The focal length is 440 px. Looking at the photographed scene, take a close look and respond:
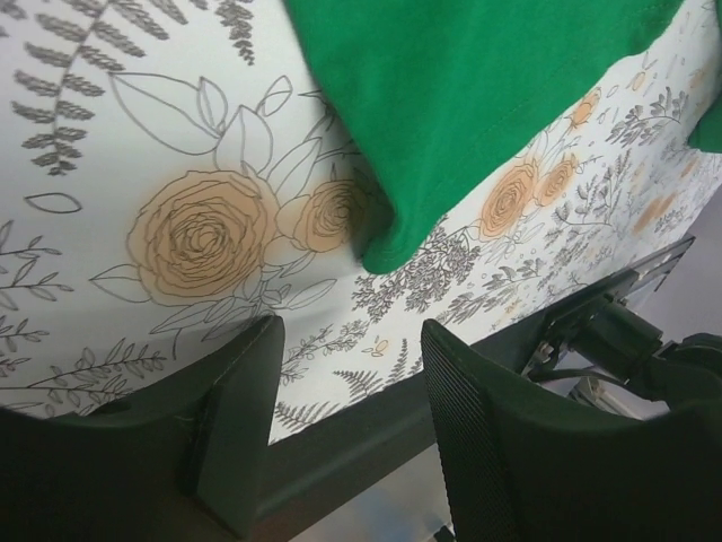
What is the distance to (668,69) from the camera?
0.777ft

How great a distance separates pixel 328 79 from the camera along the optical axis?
4.19 inches

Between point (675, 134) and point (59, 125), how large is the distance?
0.368m

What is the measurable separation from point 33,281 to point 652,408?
0.814 metres

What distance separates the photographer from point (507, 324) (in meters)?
0.313

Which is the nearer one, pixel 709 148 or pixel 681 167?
pixel 709 148

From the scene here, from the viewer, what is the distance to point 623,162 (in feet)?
0.902

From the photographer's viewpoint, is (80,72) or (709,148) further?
(709,148)

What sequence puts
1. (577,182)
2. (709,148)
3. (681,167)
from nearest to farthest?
(577,182) < (709,148) < (681,167)

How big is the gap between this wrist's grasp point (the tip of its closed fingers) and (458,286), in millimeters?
96

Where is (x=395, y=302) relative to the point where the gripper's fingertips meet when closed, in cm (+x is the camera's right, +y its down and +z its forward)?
(2.0, -0.6, 4.6)

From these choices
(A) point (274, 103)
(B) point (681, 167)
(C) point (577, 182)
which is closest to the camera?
(A) point (274, 103)

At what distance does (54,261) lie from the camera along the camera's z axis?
9.4 centimetres

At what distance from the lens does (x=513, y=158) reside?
189mm

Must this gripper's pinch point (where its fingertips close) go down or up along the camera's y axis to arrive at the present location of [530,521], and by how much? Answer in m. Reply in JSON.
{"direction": "down", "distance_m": 0.018}

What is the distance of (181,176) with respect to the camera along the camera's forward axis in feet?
0.332

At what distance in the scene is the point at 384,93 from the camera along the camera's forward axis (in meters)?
0.109

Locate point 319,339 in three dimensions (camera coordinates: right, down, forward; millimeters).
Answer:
(-13, 25, 174)

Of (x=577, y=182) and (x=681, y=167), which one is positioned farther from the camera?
(x=681, y=167)

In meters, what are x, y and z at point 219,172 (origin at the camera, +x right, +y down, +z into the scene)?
(-0.032, -0.025, 0.106)

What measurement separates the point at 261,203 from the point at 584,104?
0.545 ft

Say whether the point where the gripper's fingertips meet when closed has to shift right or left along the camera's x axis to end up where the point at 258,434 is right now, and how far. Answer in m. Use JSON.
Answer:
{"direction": "left", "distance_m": 0.024}

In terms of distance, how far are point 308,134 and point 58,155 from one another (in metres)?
0.057

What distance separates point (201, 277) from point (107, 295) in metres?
0.024

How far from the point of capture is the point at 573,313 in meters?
0.393

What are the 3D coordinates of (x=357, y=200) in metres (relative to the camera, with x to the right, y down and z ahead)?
(0.002, -0.024, 0.142)

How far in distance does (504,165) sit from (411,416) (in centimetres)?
18.0
